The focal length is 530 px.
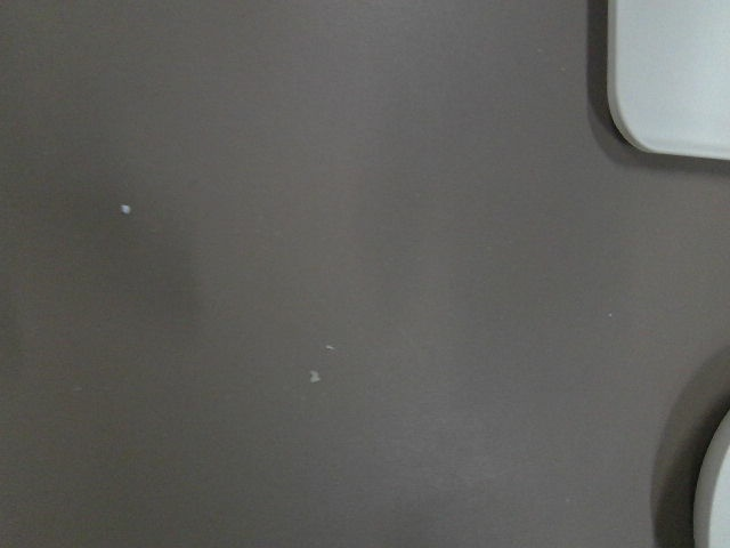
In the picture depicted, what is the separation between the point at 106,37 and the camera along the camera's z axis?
206mm

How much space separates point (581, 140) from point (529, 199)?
4.7 cm

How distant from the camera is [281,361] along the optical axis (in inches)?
9.38

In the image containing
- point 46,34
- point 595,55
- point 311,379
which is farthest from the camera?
point 595,55

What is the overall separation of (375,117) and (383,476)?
173 millimetres

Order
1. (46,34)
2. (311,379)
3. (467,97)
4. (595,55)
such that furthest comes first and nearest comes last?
(595,55) → (467,97) → (311,379) → (46,34)

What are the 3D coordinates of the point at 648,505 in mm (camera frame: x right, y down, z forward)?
(173, 139, 323)

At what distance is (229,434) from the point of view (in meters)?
0.232

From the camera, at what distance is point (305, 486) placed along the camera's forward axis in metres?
0.245

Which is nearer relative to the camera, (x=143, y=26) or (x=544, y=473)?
(x=143, y=26)

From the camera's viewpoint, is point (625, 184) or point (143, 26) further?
point (625, 184)

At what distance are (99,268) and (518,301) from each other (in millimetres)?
201

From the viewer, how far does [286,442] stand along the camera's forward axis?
24.1 centimetres

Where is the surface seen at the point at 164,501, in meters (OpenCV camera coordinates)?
(-0.085, 0.095, 0.223)

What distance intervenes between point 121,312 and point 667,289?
11.91 inches

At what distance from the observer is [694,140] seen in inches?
12.57

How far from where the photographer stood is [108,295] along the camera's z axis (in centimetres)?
21.1

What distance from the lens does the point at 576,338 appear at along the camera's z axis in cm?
29.9

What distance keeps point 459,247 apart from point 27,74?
197 millimetres

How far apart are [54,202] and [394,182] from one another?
143 millimetres

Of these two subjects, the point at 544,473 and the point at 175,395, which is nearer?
the point at 175,395

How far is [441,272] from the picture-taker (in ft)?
0.871

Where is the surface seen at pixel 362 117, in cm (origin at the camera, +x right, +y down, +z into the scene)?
(-0.2, -7.4, 24.6)
